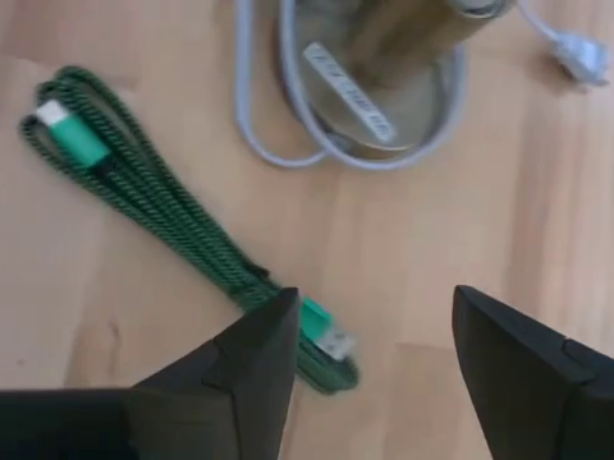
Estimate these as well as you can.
Seen from the camera, the spot at <151, 128> lies at a depth of 176 millimeters.
Ranking the spot at <79, 344> and the spot at <346, 400> by depth, the farther comes out as the spot at <346, 400>.
Of the spot at <583, 299> and the spot at <252, 148>, the one nearer the lens is the spot at <252, 148>.
The spot at <46, 28> appears at a camera distance of 167 millimeters.
The spot at <45, 19> is at a depth of 167 millimeters.
In the real scene, the spot at <252, 148> and the spot at <79, 344> are separated by 103 millimeters, point to point.
The distance separating the spot at <46, 28> and the spot at <346, 400> is roughly 199 millimeters.
